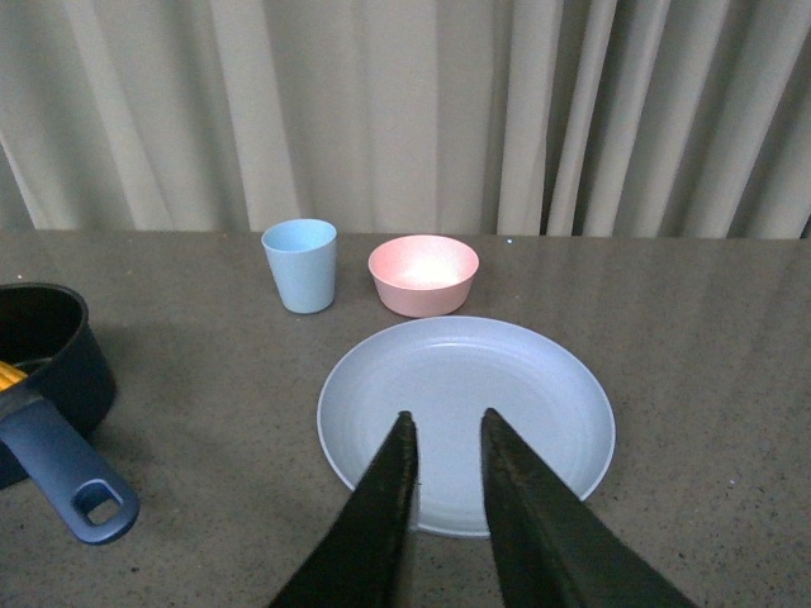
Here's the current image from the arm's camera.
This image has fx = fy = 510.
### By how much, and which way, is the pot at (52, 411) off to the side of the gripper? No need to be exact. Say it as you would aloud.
Twenty-three centimetres left.

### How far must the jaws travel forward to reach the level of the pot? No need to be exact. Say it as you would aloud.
Sixteen centimetres.

